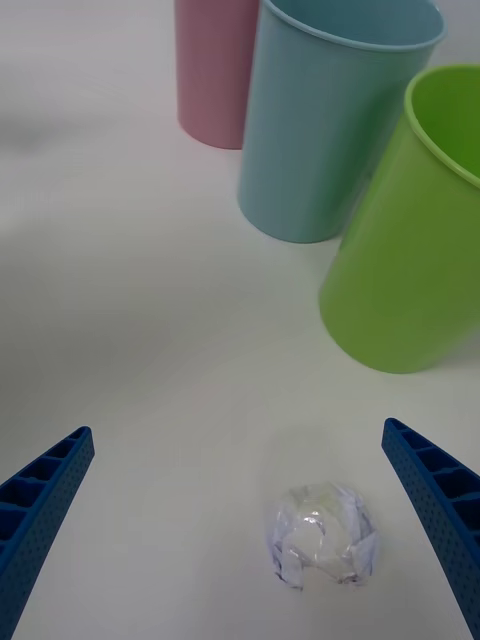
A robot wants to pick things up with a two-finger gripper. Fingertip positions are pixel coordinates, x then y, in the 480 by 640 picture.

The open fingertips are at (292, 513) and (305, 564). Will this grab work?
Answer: No

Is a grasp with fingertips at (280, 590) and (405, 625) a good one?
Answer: No

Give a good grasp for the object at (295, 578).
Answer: [[303, 471], [335, 606]]

